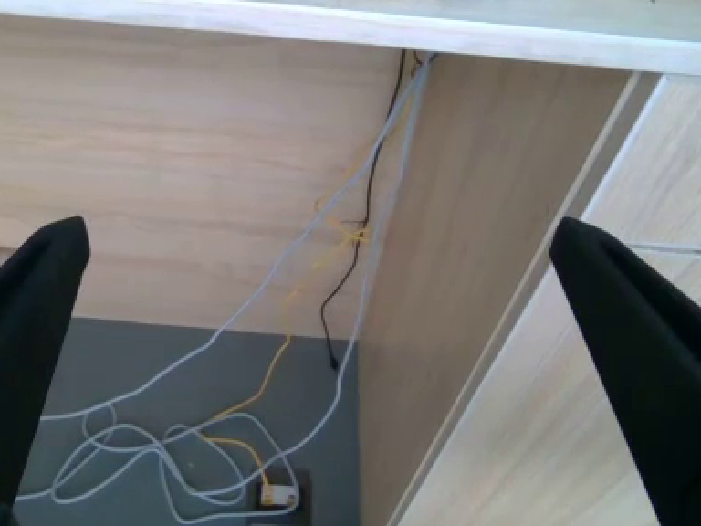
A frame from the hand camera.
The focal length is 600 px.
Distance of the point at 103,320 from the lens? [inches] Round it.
Roughly 43 in.

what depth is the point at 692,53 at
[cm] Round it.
Roughly 29 cm.

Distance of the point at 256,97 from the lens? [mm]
Roughly 777 mm.

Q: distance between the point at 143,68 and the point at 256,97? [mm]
Roughly 152 mm.

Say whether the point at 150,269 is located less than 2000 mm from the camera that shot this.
Yes.

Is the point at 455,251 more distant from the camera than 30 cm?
Yes.

